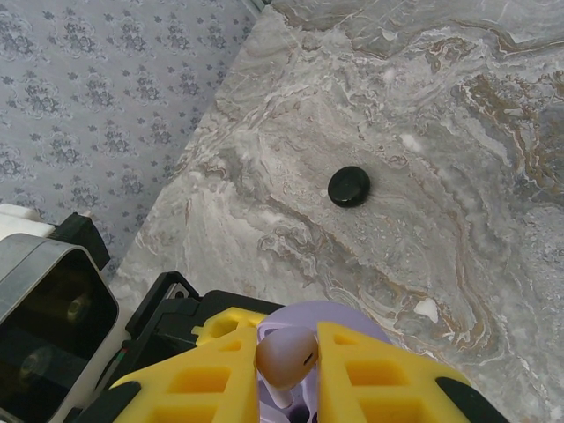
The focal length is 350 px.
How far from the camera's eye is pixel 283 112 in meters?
0.530

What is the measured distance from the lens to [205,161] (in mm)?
607

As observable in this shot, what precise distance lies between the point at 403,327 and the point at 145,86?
1.971 feet

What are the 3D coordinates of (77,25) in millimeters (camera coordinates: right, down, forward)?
(-329, -299, 544)

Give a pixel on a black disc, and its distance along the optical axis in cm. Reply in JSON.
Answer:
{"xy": [350, 187], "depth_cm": 38.0}

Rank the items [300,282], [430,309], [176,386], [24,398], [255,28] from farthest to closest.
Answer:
1. [255,28]
2. [300,282]
3. [430,309]
4. [24,398]
5. [176,386]

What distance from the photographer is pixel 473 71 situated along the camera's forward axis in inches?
14.39

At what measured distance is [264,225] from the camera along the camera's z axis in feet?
1.515

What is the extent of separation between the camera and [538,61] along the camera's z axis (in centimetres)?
32.9

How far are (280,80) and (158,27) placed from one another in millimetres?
265

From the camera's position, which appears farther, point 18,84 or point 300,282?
point 18,84

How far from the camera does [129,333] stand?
5.95 inches

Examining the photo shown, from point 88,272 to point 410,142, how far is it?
0.348 m

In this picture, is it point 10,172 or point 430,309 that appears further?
point 10,172

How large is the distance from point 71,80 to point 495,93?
24.00 inches

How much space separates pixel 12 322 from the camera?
95 mm

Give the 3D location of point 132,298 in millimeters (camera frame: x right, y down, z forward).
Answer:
(-255, 146, 579)

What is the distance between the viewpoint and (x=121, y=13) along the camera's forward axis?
0.582m

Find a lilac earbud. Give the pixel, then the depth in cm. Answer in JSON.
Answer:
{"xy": [284, 357], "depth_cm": 8.2}
